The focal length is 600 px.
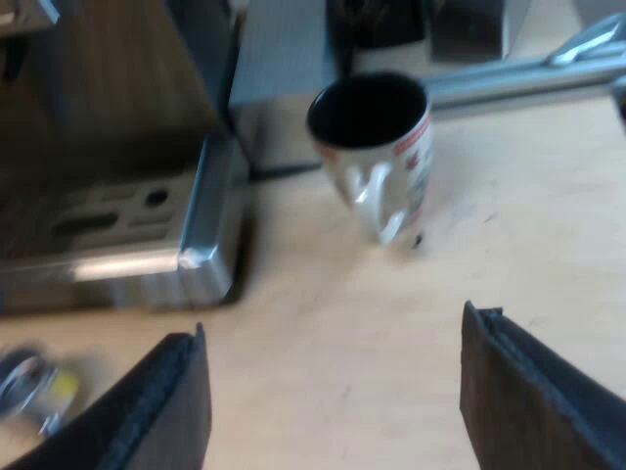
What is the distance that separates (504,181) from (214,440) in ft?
0.934

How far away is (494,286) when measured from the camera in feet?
1.338

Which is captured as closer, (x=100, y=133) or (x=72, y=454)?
(x=72, y=454)

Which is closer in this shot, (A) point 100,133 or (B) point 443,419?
(B) point 443,419

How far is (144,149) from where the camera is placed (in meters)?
0.497

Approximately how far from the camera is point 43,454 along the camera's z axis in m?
0.075

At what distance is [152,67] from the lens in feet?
1.446

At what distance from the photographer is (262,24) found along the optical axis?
1.775ft

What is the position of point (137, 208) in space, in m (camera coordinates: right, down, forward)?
(-0.141, -0.029, 0.459)

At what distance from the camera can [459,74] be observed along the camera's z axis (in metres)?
0.518

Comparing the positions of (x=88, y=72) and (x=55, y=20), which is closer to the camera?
(x=55, y=20)

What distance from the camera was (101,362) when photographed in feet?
1.463

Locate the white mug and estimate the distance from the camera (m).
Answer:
(396, 176), 0.395 m

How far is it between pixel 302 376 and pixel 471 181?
0.205 metres

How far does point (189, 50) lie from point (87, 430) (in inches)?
15.61

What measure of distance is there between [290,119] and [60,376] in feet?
0.836

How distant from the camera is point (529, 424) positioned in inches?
3.55

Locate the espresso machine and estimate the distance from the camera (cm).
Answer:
(108,264), 42.5 cm

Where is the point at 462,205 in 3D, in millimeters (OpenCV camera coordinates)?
(108, -31, 460)
